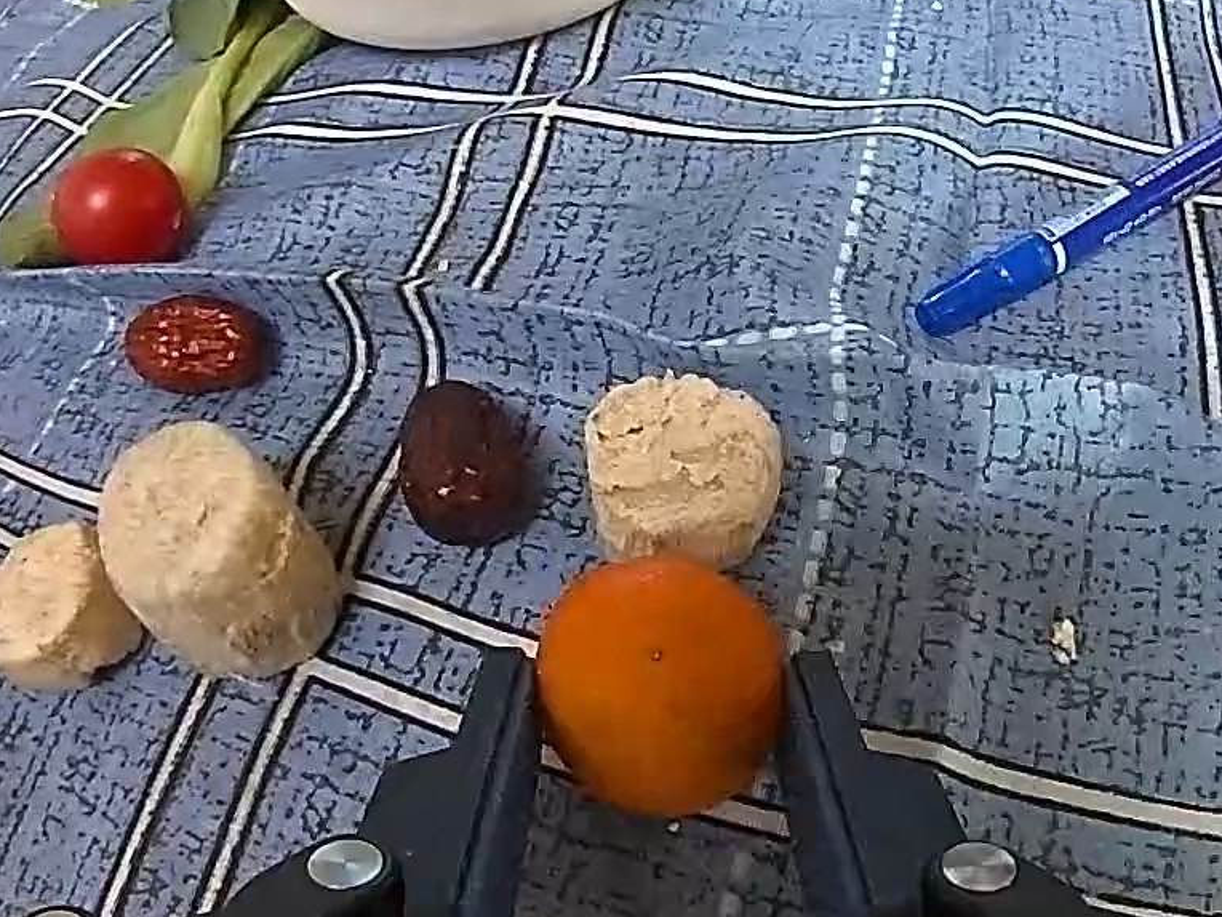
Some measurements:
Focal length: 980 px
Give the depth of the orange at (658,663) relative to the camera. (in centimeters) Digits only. 10.8
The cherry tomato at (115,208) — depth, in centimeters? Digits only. 19.0
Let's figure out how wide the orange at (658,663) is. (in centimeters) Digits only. 2.9
